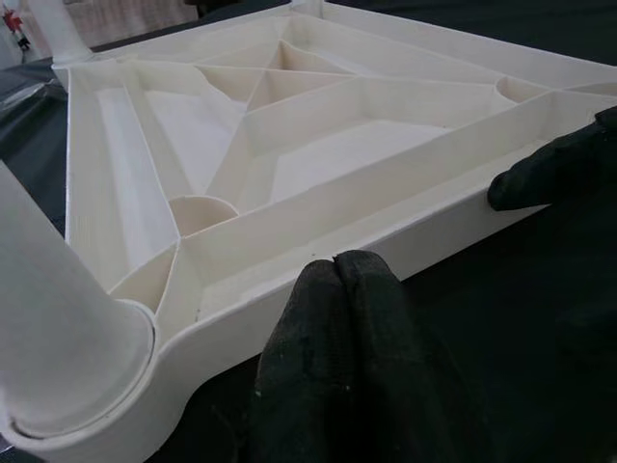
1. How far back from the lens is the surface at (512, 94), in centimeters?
Roughly 23.9 cm
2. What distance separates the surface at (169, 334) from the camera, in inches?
Roughly 5.1 in
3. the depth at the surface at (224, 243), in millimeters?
Roughly 161 mm
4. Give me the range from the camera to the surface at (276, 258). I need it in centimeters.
Roughly 17.1 cm
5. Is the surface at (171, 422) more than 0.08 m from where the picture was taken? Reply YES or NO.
YES
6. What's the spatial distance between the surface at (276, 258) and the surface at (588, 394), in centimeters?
Roughly 12.4 cm
